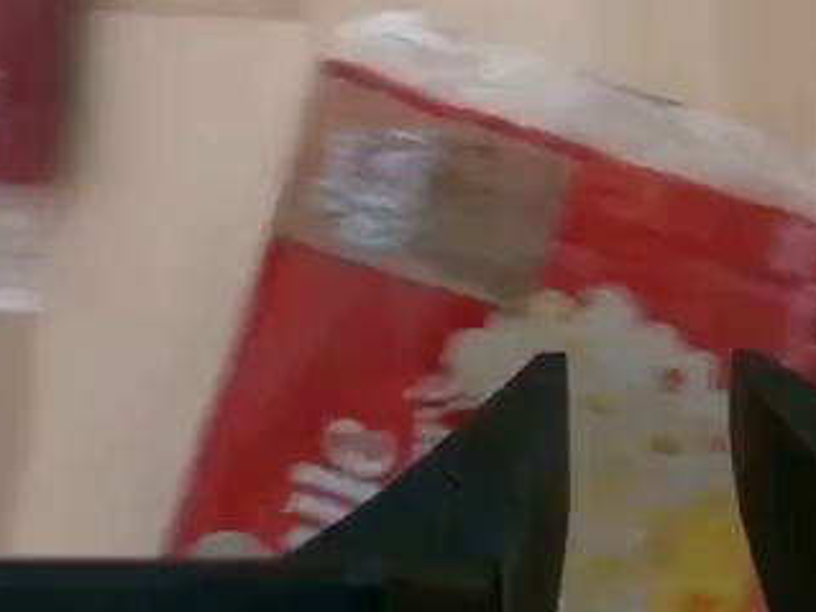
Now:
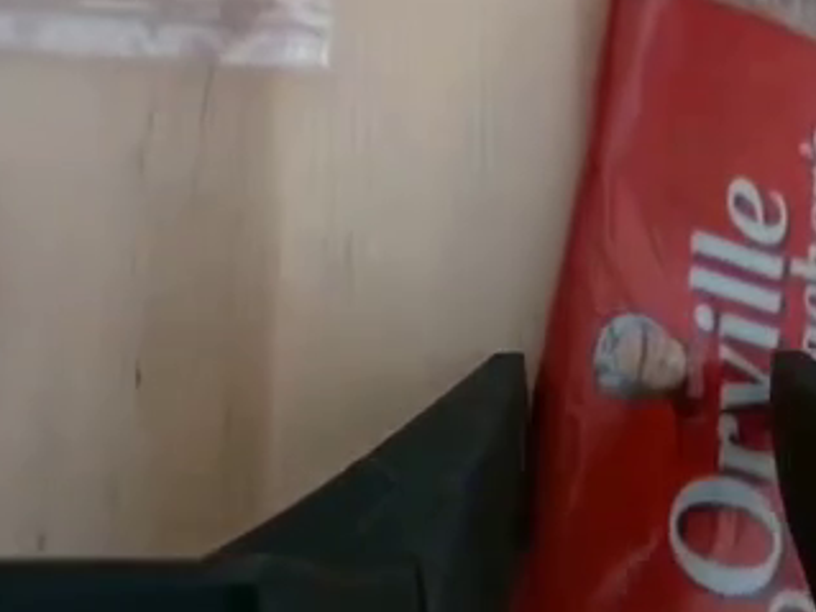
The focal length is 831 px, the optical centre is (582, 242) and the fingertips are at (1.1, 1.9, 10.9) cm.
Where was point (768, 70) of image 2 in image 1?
[383, 319]
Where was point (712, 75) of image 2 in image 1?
[324, 327]
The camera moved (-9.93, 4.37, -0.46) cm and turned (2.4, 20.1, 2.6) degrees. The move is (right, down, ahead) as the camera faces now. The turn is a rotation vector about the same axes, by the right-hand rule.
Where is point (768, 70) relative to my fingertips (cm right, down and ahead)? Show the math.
In image 1: (383, 319)
Lens distortion: small
With the camera's turn undone = (383, 319) rotated by (-2.4, -20.1, -2.6) degrees = (34, 388)
Shift in x = 34 - 768 = -734 px
Pixels from centre = 34 - 582 = -548 px
Depth = (focal length * move right - pixels from centre * move ahead) / shift = (831 * (-9.93) - (-548) * (-0.46)) / (-734) = (-8251.83 - 252.08) / (-734) = -8503.91 / (-734) = 11.6 cm
Right of the camera = (x - centre x) * depth / focal length = (768 - 582) * 11.6 / 831 = 2.6 cm
Down from the camera = (y - centre y) * depth / focal length = (70 - 242) * 11.6 / 831 = -2.4 cm
From the fingertips = (right, down, depth) - fingertips = (2.6, -2.4, 11.6) - (1.1, 1.9, 10.9) = (1.5, -4.3, 0.7) cm
Between the fingers? no
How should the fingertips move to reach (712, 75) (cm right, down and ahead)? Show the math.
In image 1: (324, 327)
Lens distortion: small
With the camera's turn undone = (324, 327) rotated by (-2.4, -20.1, -2.6) degrees = (-49, 405)
Shift in x = -49 - 712 = -761 px
Pixels from centre = -49 - 582 = -631 px
Depth = (focal length * move right - pixels from centre * move ahead) / shift = (831 * (-9.93) - (-631) * (-0.46)) / (-761) = (-8251.83 - 290.26) / (-761) = -8542.09 / (-761) = 11.2 cm
Right of the camera = (x - centre x) * depth / focal length = (712 - 582) * 11.2 / 831 = 1.8 cm
Down from the camera = (y - centre y) * depth / focal length = (75 - 242) * 11.2 / 831 = -2.3 cm
From the fingertips = (right, down, depth) - fingertips = (1.8, -2.3, 11.2) - (1.1, 1.9, 10.9) = (0.7, -4.2, 0.3) cm
Between the fingers? no
